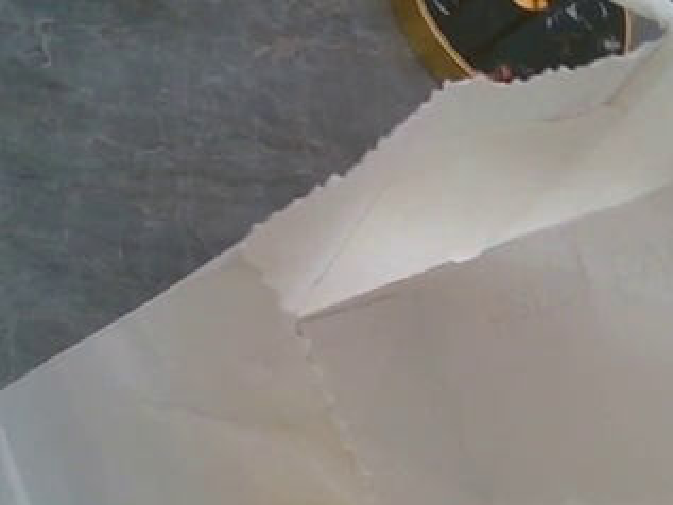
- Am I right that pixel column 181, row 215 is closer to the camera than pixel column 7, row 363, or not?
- No
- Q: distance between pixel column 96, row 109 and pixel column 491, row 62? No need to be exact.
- 204 mm
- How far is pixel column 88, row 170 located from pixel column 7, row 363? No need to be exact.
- 86 mm
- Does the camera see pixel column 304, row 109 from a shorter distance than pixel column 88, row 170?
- No
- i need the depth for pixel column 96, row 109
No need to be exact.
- 355 mm
